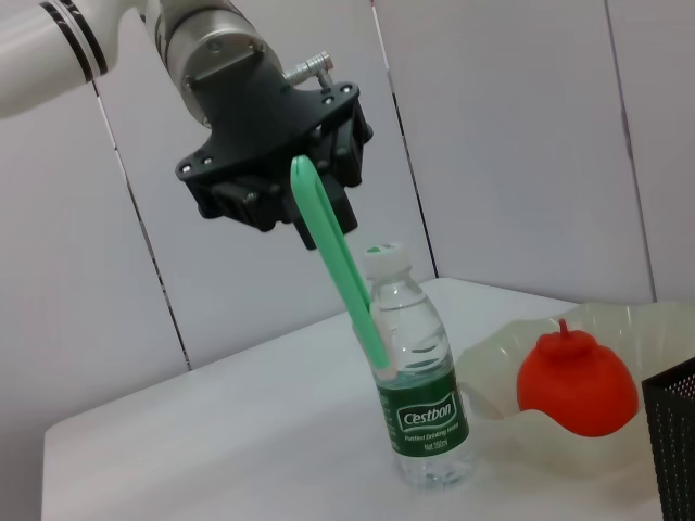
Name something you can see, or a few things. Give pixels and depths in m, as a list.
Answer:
- upright bottle (418, 380): 0.454 m
- orange (576, 380): 0.483 m
- fruit plate (510, 359): 0.569 m

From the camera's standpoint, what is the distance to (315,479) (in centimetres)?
53.4

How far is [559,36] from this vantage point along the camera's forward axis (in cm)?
68.7

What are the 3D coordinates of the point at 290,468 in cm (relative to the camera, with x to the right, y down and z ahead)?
(-5.4, 17.5, 56.0)

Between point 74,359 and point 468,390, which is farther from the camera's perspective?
point 74,359

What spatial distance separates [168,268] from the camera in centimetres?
87.8

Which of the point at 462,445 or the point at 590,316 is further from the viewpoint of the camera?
the point at 590,316

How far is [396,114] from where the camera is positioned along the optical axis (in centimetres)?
98.4

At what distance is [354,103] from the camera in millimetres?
359

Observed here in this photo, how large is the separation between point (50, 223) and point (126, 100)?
180 millimetres

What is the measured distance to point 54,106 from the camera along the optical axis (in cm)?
80.6

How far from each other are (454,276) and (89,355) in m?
0.524

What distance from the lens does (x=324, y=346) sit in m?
0.851

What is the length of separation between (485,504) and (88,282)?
597 mm

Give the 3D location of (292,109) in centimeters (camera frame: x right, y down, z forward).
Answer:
(-3.4, -8.3, 35.6)

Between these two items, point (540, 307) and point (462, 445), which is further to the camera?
point (540, 307)

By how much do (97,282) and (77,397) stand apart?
0.489ft

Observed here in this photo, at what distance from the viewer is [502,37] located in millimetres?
758
